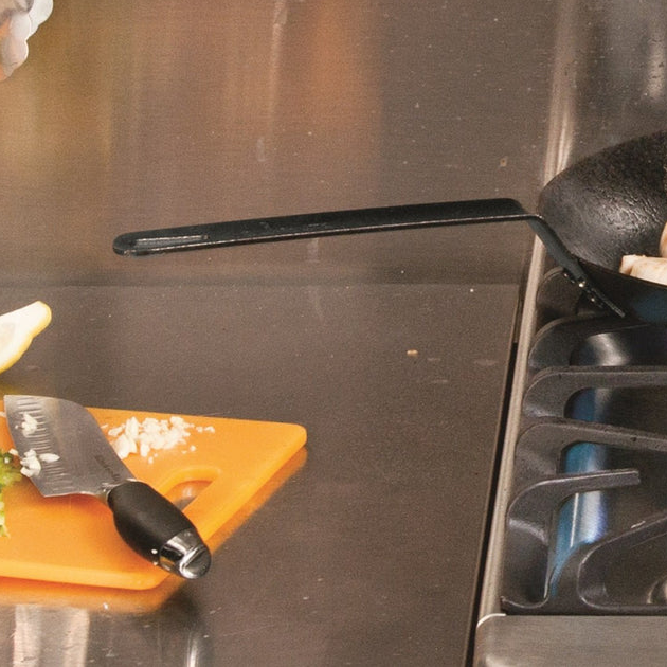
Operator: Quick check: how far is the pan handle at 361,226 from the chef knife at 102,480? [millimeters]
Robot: 182 millimeters.
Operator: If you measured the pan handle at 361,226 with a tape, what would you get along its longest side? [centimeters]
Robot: 22.2 centimeters.
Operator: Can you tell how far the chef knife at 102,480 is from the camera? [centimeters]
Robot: 102.7 centimeters.
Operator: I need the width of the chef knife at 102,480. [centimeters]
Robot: 3.8 centimeters.
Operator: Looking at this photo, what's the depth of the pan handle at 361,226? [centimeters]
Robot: 110.9 centimeters.
